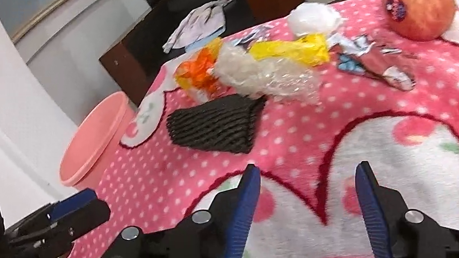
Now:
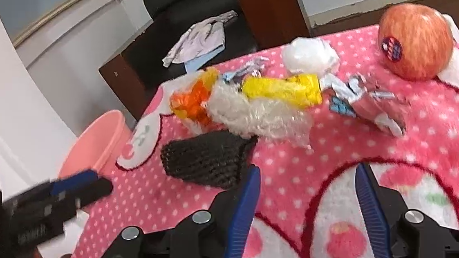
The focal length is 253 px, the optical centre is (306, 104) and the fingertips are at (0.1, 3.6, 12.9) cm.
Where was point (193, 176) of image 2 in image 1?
[201, 140]
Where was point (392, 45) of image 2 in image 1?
[397, 5]
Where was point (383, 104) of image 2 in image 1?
[392, 57]
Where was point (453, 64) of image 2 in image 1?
[456, 25]
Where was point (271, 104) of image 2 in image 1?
[280, 62]
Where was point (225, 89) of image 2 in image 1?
[232, 50]
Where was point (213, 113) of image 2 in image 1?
[221, 74]
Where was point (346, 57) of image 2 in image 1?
[350, 22]
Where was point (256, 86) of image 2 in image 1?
[264, 48]
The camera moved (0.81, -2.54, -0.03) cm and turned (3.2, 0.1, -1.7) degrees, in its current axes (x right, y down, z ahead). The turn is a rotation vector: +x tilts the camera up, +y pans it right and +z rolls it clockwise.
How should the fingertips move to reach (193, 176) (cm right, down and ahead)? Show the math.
Same point in image 1: (201, 140)
Lens distortion: too large to triangulate
Depth by eye ≈ 22.3 cm
Right of the camera ≈ -11.1 cm
Down from the camera ≈ 7.0 cm
From the fingertips = (right, down, depth) − fingertips = (-11.1, 7.0, 22.3) − (0.1, 3.6, 12.9) = (-11.2, 3.4, 9.4) cm
If I closed now, would that point be between the fingertips? no
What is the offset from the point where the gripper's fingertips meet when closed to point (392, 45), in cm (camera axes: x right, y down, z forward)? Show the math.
Same point in image 1: (397, 5)
Lens distortion: too large to triangulate
Depth by eye ≈ 22.8 cm
Right of the camera ≈ 8.3 cm
Down from the camera ≈ -5.7 cm
From the fingertips = (right, down, depth) − fingertips = (8.3, -5.7, 22.8) − (0.1, 3.6, 12.9) = (8.2, -9.3, 9.9) cm
If I closed now, would that point be between the fingertips? no
